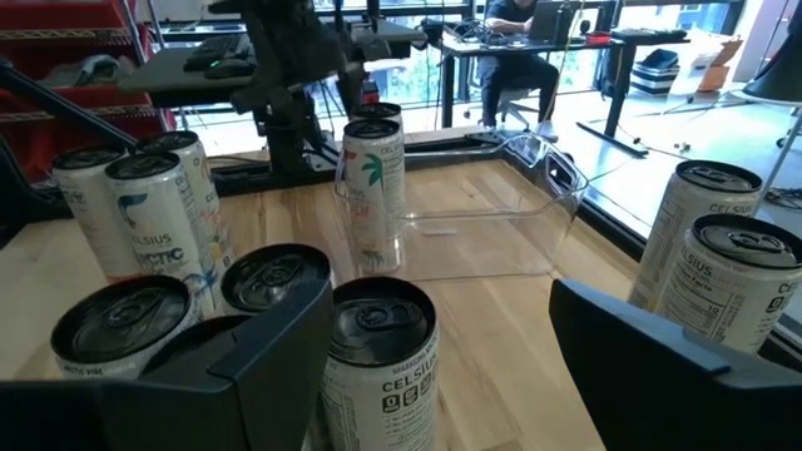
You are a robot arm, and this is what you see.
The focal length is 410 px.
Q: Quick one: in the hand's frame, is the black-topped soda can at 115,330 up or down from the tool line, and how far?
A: down by 0.049 meters
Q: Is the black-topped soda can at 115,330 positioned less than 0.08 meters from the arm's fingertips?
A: no
